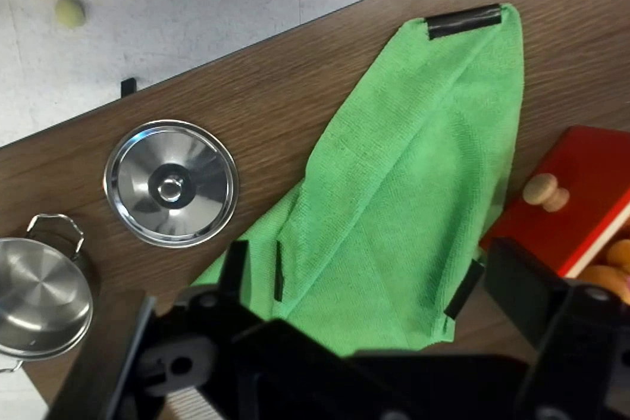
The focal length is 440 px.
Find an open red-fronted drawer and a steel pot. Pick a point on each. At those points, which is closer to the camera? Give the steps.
Open red-fronted drawer: at (589, 193), depth ≈ 24.7 cm
Steel pot: at (24, 298), depth ≈ 35.3 cm
Compare the depths: 24.7 < 35.3
Answer: open red-fronted drawer
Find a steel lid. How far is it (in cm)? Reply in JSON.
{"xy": [170, 185], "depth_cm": 33.1}
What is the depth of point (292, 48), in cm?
30.7
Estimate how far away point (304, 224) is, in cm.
32.3
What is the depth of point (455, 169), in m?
0.31
